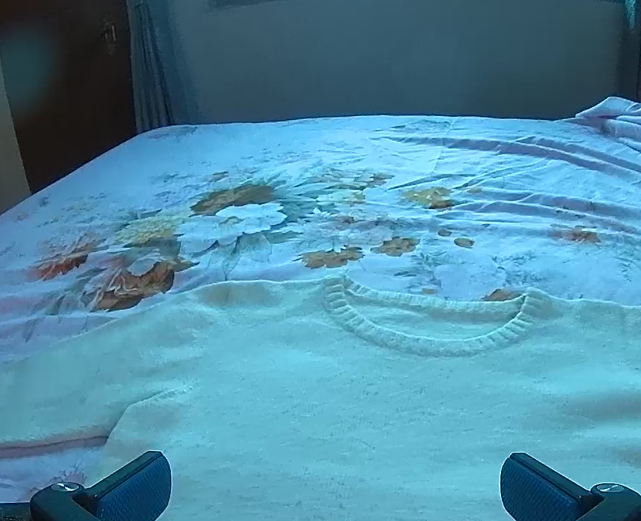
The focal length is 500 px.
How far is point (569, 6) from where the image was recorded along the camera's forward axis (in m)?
1.507

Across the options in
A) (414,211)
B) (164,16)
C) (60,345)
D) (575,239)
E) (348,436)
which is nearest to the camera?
(348,436)

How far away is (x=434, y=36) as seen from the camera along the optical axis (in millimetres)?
1683

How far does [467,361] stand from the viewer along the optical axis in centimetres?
32.8

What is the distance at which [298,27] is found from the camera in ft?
5.873

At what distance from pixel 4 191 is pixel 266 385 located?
264.8 cm

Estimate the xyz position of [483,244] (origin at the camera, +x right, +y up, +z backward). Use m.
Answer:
(0.164, 0.019, -0.491)

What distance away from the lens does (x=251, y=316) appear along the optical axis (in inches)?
15.69

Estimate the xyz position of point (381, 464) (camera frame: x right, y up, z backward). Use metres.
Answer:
(0.032, -0.107, -0.248)

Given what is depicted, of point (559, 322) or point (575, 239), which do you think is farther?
point (575, 239)

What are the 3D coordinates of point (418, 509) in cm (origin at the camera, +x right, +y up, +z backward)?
(4.8, -12.0, -21.9)

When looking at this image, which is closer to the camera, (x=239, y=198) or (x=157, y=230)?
(x=157, y=230)

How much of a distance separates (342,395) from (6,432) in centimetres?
25.4

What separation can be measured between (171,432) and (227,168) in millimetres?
669

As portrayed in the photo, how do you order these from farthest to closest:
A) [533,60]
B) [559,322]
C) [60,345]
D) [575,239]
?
1. [533,60]
2. [575,239]
3. [60,345]
4. [559,322]

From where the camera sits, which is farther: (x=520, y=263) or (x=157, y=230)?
(x=157, y=230)

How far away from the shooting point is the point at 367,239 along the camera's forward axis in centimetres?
52.3

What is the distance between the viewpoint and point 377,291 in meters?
0.414

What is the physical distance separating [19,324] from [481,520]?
1.542 feet

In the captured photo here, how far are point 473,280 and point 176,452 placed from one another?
11.32 inches

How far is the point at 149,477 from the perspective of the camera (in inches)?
4.41

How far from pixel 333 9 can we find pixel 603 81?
1027 mm

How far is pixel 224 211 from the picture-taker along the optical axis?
25.91 inches
